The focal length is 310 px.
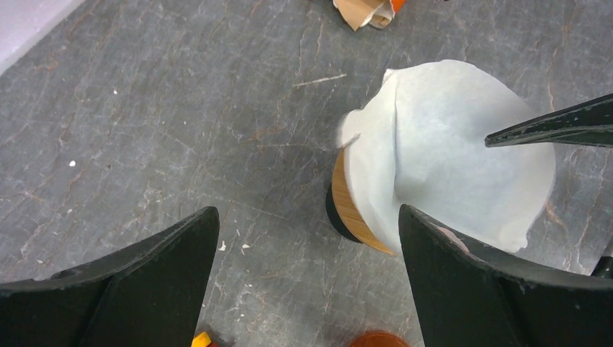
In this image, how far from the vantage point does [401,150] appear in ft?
0.553

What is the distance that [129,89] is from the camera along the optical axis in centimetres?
38.2

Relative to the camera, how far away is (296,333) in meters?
0.332

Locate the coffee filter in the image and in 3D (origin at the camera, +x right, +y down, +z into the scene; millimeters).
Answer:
[448,144], at (75, -16, 170)

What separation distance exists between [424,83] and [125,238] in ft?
1.135

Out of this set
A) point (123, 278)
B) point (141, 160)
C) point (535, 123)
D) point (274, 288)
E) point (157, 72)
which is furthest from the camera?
point (157, 72)

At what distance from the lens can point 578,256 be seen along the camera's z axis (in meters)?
0.358

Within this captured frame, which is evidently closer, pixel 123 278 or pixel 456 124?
pixel 123 278

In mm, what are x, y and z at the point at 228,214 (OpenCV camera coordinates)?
(-94, 45, 355)

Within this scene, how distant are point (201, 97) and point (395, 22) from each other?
271 millimetres

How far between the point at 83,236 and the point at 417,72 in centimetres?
38.1

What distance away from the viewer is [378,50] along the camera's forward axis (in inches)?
15.90

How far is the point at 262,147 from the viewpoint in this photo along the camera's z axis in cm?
37.2

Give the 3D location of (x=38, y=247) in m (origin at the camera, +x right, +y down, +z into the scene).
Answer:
(-0.301, 0.081, 0.341)

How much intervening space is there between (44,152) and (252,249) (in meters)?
0.271

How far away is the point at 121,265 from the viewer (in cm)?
8.0

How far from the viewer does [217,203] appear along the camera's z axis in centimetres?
35.7

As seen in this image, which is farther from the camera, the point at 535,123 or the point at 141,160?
the point at 141,160
